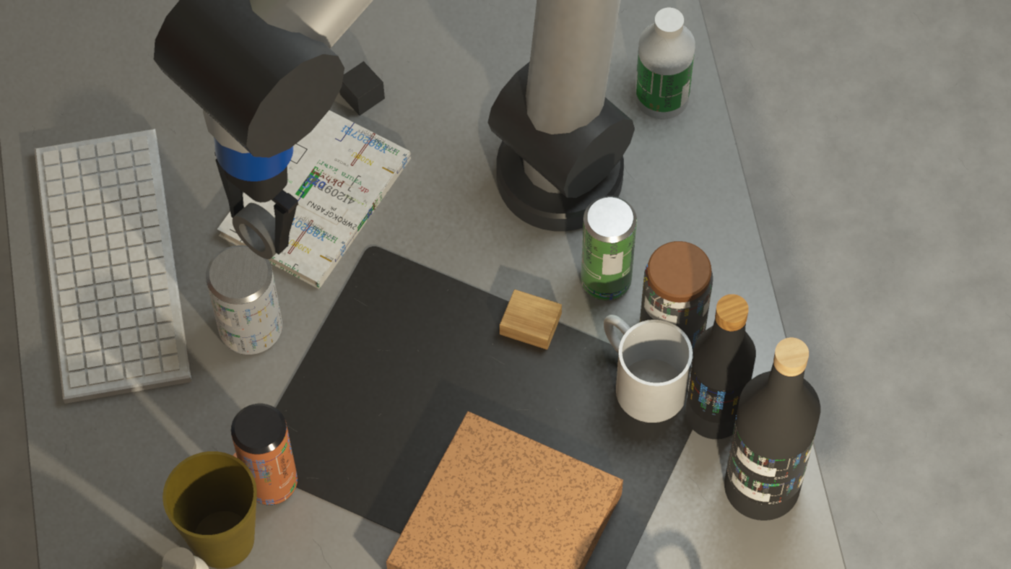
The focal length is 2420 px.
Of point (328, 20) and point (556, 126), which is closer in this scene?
point (328, 20)

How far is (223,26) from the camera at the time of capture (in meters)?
1.868

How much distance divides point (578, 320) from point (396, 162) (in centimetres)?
26.4

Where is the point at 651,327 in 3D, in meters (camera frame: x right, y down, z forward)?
(0.146, 0.043, 2.411)

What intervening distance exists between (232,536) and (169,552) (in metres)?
0.075

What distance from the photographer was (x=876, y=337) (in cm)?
318.8

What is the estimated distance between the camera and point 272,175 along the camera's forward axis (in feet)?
6.574

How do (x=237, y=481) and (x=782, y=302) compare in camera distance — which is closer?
(x=237, y=481)

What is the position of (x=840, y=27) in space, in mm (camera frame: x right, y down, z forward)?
(473, -363, 3416)

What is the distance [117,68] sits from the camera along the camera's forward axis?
265.0cm

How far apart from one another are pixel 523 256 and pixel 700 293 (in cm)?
24.3

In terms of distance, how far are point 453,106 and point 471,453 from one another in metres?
0.430

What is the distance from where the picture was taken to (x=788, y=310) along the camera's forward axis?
10.523 ft

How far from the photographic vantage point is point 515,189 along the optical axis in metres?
2.535

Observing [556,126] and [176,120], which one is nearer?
[556,126]

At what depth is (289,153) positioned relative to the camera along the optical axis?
78.92 inches

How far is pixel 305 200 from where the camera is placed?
2.554 metres
